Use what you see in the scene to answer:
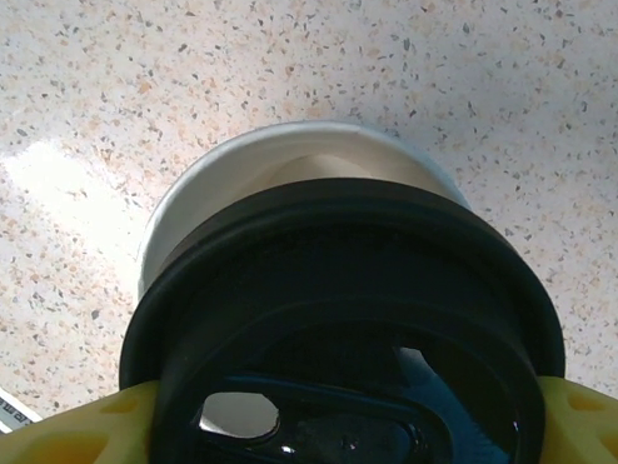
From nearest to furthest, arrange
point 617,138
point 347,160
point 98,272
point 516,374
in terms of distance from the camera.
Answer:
point 516,374 → point 347,160 → point 617,138 → point 98,272

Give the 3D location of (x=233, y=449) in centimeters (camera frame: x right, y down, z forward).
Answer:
(-1.3, 3.7, 8.4)

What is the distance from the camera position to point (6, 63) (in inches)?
8.66

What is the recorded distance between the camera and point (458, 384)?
77 mm

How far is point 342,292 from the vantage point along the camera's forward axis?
69mm

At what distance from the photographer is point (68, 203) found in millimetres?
232

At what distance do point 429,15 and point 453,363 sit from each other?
0.574 feet

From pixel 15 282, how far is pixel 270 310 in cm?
21.8

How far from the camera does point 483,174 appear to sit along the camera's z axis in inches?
8.60

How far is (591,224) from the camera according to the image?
0.723ft

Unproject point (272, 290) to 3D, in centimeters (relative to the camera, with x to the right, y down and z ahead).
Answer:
(-0.5, 0.9, 7.2)

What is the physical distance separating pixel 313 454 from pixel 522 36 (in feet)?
0.64

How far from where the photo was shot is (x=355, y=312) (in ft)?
0.23

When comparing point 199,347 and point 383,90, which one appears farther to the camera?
point 383,90

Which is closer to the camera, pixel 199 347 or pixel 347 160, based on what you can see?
pixel 199 347

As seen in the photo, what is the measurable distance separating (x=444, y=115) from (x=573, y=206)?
2.94 inches

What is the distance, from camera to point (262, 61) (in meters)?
0.21

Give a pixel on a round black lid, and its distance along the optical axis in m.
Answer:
[343,334], 0.075 m
